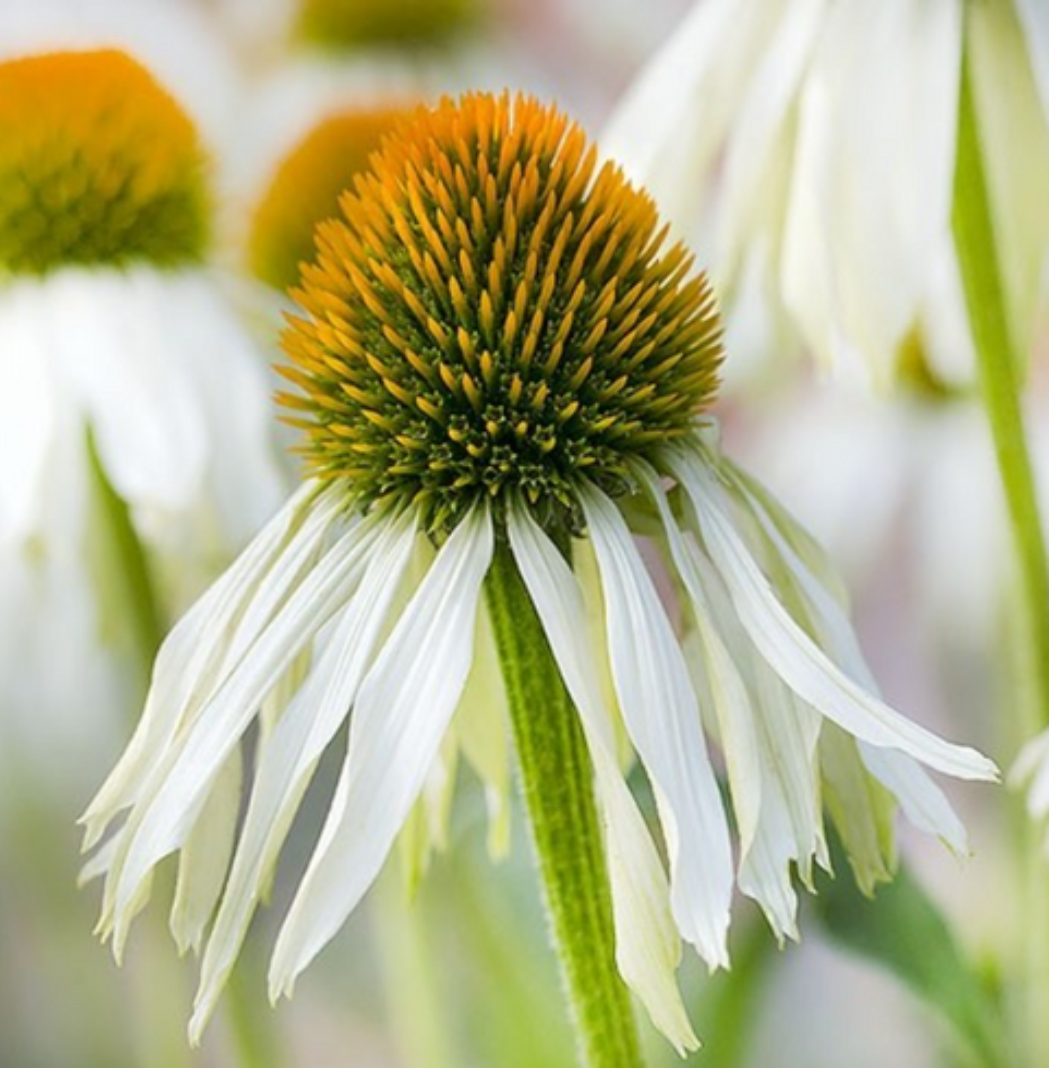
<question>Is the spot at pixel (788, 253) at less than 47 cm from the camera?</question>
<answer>yes</answer>
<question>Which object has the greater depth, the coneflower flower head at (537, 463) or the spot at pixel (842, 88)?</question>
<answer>The farther one is the spot at pixel (842, 88).</answer>
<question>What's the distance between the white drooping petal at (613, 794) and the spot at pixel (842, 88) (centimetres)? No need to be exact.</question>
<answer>I get 10 cm.</answer>
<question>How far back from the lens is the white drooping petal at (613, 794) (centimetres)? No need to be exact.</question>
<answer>Its depth is about 25 cm.</answer>
